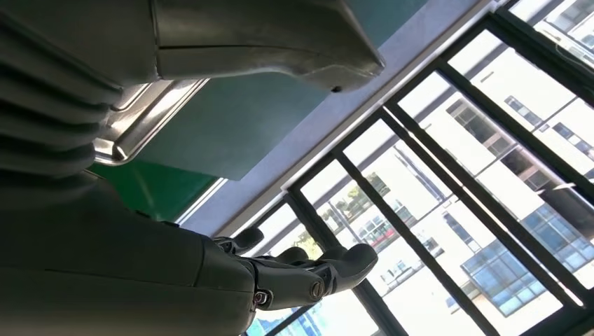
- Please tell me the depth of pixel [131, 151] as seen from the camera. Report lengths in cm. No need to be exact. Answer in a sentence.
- Pixel [131, 151] appears at a camera distance of 36 cm.
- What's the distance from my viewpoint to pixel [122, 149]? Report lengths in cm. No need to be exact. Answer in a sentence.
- The camera is separated from pixel [122, 149] by 35 cm.
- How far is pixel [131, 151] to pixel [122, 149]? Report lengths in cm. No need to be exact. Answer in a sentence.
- Pixel [131, 151] and pixel [122, 149] are 1 cm apart.
